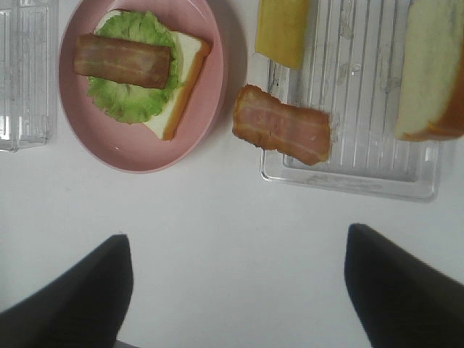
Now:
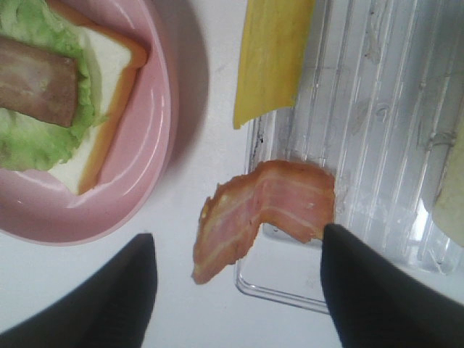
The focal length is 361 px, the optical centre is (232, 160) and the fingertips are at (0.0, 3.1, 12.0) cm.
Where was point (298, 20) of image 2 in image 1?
[298, 18]
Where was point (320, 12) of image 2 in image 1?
[312, 13]
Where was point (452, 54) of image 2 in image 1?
[394, 28]
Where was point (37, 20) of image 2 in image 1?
[150, 28]
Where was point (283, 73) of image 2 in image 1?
[291, 47]
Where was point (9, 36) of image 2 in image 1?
[132, 40]
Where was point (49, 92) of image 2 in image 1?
[153, 69]
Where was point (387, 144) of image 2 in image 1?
[361, 92]
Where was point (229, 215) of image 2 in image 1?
[254, 110]
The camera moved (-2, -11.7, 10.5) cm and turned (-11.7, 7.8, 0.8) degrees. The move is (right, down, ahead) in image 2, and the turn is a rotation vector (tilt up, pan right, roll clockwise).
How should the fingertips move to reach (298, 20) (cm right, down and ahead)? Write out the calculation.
Match in image 1: (298, 18)
Lens distortion: small
With the camera's turn undone = (298, 18) rotated by (11.7, -7.8, -0.8) degrees = (250, -73)
Parallax in y = -73 - 20 = -93 px
Pixels from centre = -73 - 160 = -233 px
Depth = (focal length * move down - pixels from centre * move ahead) / parallax = (361 * (-11.7) - (-233) * 10.5) / (-93) = (-4223.7 - (-2446.5)) / (-93) = -1777.2 / (-93) = 19.1 cm
Right of the camera = (x - centre x) * depth / focal length = (298 - 232) * 19.1 / 361 = 3.5 cm
Down from the camera = (y - centre y) * depth / focal length = (20 - 160) * 19.1 / 361 = -7.4 cm
Offset = (right, down, depth) - fingertips = (3.5, -7.4, 19.1) - (0.0, 3.1, 12.0) = (3.5, -10.5, 7.1) cm
Between the fingers? no
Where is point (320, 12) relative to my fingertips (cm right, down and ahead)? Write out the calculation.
Match in image 1: (312, 13)
Lens distortion: small
With the camera's turn undone = (312, 13) rotated by (11.7, -7.8, -0.8) degrees = (265, -79)
Parallax in y = -79 - 12 = -91 px
Pixels from centre = -79 - 160 = -239 px
Depth = (focal length * move down - pixels from centre * move ahead) / parallax = (361 * (-11.7) - (-239) * 10.5) / (-91) = (-4223.7 - (-2509.5)) / (-91) = -1714.2 / (-91) = 18.8 cm
Right of the camera = (x - centre x) * depth / focal length = (320 - 232) * 18.8 / 361 = 4.6 cm
Down from the camera = (y - centre y) * depth / focal length = (12 - 160) * 18.8 / 361 = -7.7 cm
Offset = (right, down, depth) - fingertips = (4.6, -7.7, 18.8) - (0.0, 3.1, 12.0) = (4.6, -10.8, 6.8) cm
Between the fingers? no
